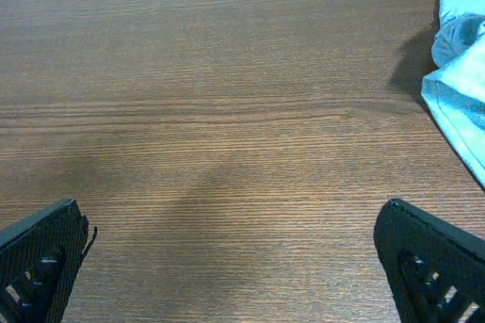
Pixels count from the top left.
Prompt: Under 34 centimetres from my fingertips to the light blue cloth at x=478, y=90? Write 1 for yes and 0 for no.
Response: 1

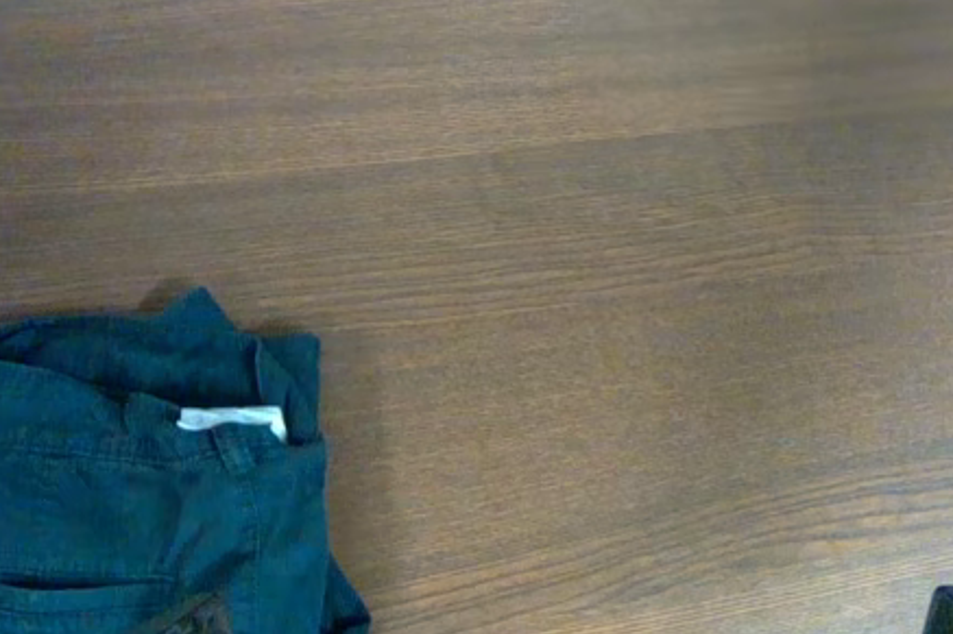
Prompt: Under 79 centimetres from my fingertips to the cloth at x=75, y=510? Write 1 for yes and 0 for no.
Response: 1

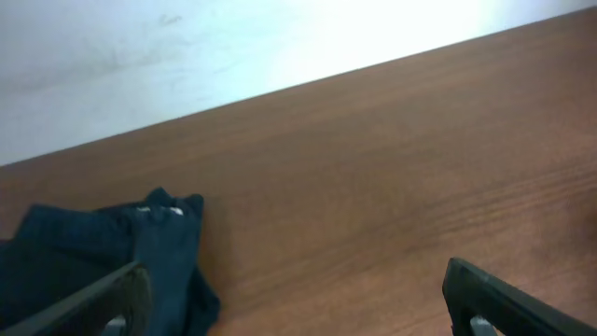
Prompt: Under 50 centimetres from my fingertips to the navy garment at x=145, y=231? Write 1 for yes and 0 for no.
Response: 1

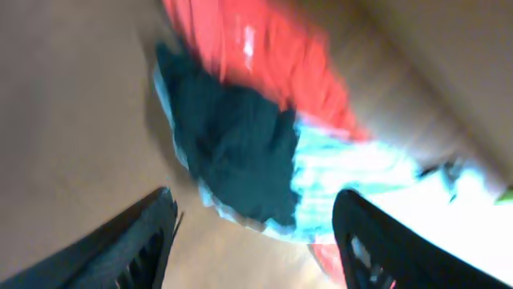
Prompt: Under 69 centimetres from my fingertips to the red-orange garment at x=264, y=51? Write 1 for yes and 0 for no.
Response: 1

